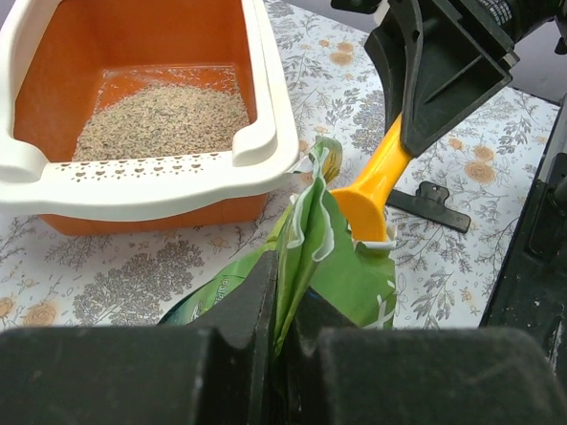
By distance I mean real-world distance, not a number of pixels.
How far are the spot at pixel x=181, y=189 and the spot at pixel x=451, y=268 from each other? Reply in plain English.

It comes to 295mm.

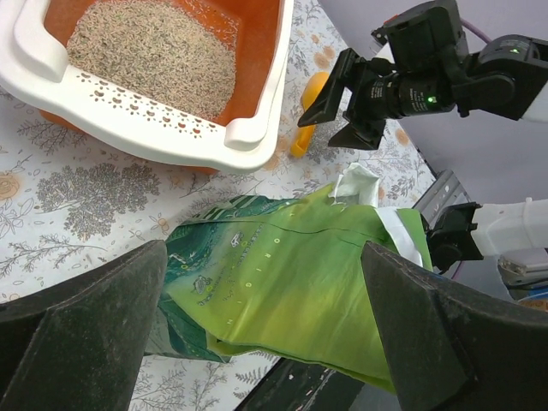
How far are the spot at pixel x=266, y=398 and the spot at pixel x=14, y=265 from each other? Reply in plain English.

It comes to 319mm.

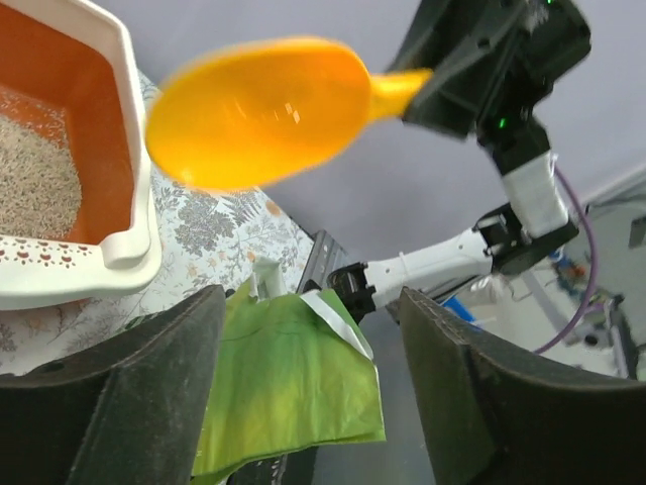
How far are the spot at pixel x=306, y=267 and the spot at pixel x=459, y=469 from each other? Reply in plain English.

It comes to 735mm.

